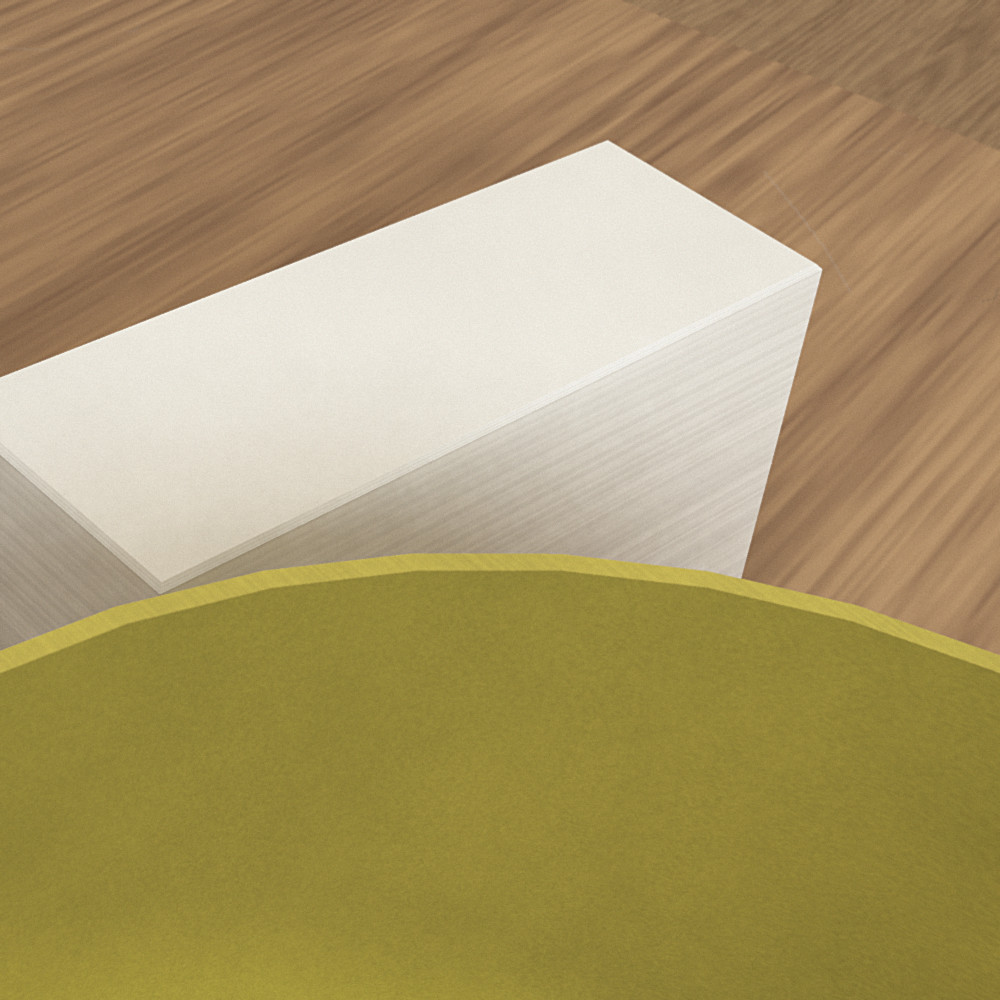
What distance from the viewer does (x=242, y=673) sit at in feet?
0.781

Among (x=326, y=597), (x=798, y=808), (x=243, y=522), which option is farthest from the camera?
(x=243, y=522)

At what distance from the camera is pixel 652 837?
0.267 m

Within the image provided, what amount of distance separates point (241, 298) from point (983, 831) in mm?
154

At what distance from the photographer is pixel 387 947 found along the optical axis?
0.277 m

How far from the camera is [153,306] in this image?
474mm

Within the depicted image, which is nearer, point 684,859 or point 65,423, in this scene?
point 684,859

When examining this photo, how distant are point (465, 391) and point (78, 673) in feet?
0.384

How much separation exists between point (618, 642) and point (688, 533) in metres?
0.145

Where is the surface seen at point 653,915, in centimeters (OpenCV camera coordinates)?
(2.0, 5.5, 27.5)

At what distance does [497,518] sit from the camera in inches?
13.31

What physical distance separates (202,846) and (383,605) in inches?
1.56

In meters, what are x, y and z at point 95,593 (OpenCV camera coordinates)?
(-0.058, 0.013, 0.298)

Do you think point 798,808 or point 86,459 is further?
point 86,459

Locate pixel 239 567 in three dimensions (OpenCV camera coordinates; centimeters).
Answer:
(-3.7, 0.9, 29.4)

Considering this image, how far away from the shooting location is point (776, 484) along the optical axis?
1.482 feet

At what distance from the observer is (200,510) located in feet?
0.977

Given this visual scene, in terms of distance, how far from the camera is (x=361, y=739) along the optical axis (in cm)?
25.2

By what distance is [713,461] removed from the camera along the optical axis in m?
0.382

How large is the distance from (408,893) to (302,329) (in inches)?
4.09

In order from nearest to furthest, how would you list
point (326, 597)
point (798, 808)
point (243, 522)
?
1. point (326, 597)
2. point (798, 808)
3. point (243, 522)

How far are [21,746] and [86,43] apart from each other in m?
0.379

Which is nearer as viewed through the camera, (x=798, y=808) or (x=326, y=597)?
(x=326, y=597)
